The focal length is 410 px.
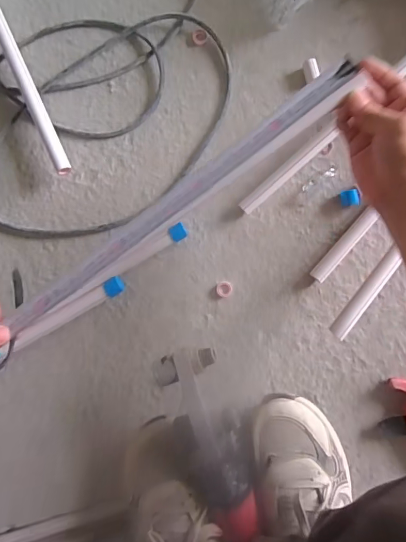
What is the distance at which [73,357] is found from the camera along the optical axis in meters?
0.600

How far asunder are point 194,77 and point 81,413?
499mm

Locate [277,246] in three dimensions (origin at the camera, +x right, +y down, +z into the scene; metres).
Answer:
(0.106, -0.036, 0.561)

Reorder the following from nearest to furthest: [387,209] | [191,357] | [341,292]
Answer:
1. [387,209]
2. [191,357]
3. [341,292]

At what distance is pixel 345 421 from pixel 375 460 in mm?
65

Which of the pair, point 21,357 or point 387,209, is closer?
point 387,209

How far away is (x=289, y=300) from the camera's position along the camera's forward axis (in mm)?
563

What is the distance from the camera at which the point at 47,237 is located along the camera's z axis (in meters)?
0.599

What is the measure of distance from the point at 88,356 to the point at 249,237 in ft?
0.911

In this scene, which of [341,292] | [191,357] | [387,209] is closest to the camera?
[387,209]

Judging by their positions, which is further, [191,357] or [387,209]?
[191,357]

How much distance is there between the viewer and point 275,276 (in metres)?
0.563

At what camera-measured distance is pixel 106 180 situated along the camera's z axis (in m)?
0.586

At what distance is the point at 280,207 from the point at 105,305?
11.06 inches

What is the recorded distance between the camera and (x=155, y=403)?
0.588 metres

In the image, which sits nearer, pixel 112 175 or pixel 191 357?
pixel 191 357

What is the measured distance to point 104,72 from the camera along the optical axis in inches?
22.89

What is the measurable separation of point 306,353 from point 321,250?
0.143 m

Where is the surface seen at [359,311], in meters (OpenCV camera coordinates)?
(0.179, 0.044, 0.453)

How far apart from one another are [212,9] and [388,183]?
15.71 inches

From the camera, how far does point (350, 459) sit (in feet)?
1.846

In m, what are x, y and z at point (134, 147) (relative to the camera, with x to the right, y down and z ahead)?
(-0.097, -0.180, 0.581)

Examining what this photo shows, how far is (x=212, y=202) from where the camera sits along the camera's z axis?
1.863 feet
